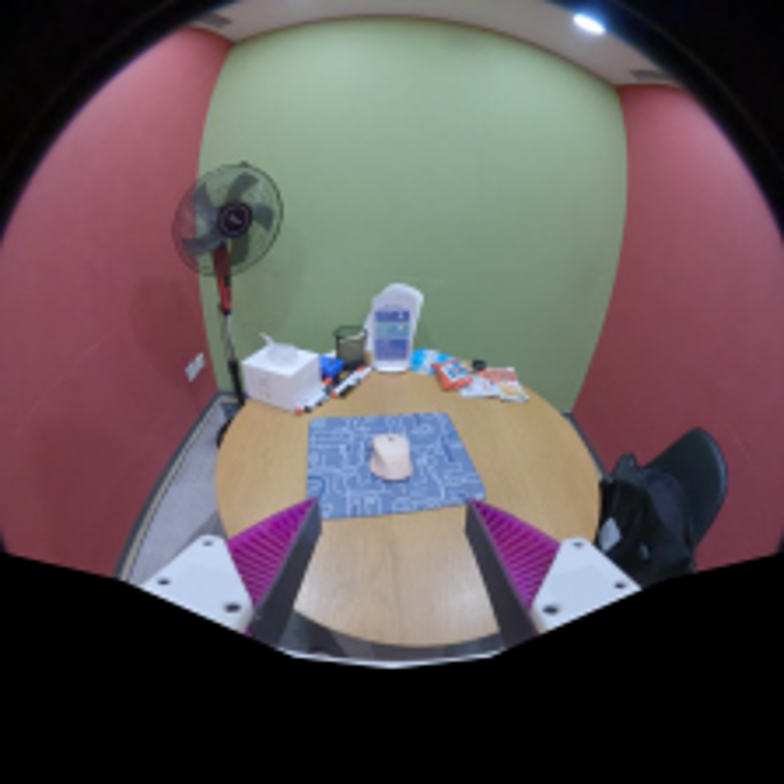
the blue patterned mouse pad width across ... 11 in
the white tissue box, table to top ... 4 in
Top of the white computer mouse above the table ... 2 in
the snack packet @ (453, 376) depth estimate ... 31 in
